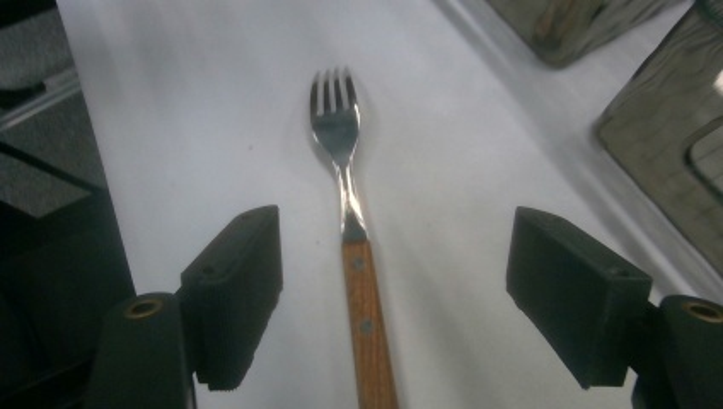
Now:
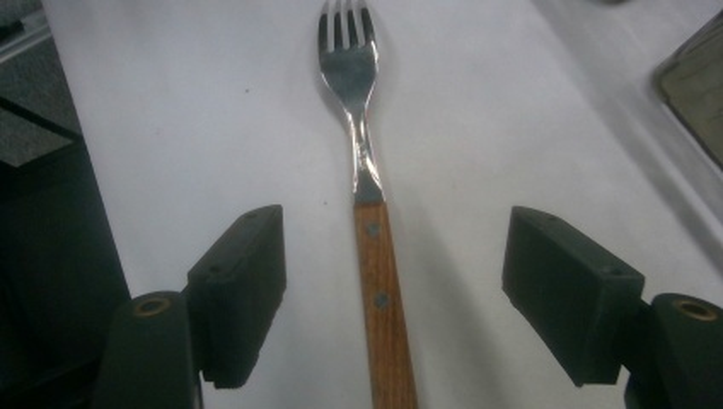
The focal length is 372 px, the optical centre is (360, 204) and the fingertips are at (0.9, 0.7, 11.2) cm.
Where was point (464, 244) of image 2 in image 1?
[440, 274]
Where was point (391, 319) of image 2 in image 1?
[375, 343]
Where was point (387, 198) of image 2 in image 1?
[371, 237]
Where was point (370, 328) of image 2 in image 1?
[357, 351]
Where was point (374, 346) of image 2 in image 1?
[360, 368]
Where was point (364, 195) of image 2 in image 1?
[350, 235]
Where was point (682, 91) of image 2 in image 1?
[618, 139]
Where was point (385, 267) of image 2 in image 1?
[369, 297]
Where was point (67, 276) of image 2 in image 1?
[83, 314]
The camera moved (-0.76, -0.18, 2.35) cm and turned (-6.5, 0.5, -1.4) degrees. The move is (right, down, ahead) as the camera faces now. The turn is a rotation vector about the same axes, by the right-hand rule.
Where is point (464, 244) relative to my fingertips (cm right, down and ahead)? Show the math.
In image 1: (440, 274)
Lens distortion: small
With the camera's turn undone = (440, 274) rotated by (6.5, -0.5, 1.4) degrees = (434, 233)
Parallax in x = 434 - 464 = -30 px
Pixels from centre = 434 - 360 = 74 px
Depth = (focal length * move right - pixels from centre * move ahead) / parallax = (372 * (-0.76) - 74 * 2.35) / (-30) = (-282.72 - 173.9) / (-30) = -456.62 / (-30) = 15.2 cm
Right of the camera = (x - centre x) * depth / focal length = (464 - 360) * 15.2 / 372 = 4.2 cm
Down from the camera = (y - centre y) * depth / focal length = (244 - 204) * 15.2 / 372 = 1.6 cm
From the fingertips = (right, down, depth) - fingertips = (4.2, 1.6, 15.2) - (0.9, 0.7, 11.2) = (3.3, 0.9, 4.0) cm
Between the fingers? no
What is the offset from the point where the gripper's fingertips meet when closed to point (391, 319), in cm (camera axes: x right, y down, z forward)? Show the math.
In image 1: (375, 343)
Lens distortion: small
With the camera's turn undone = (375, 343) rotated by (6.5, -0.5, 1.4) degrees = (369, 297)
Parallax in x = 369 - 391 = -22 px
Pixels from centre = 369 - 360 = 9 px
Depth = (focal length * move right - pixels from centre * move ahead) / parallax = (372 * (-0.76) - 9 * 2.35) / (-22) = (-282.72 - 21.15) / (-22) = -303.87 / (-22) = 13.8 cm
Right of the camera = (x - centre x) * depth / focal length = (391 - 360) * 13.8 / 372 = 1.2 cm
Down from the camera = (y - centre y) * depth / focal length = (319 - 204) * 13.8 / 372 = 4.3 cm
From the fingertips = (right, down, depth) - fingertips = (1.2, 4.3, 13.8) - (0.9, 0.7, 11.2) = (0.3, 3.6, 2.6) cm
Between the fingers? no
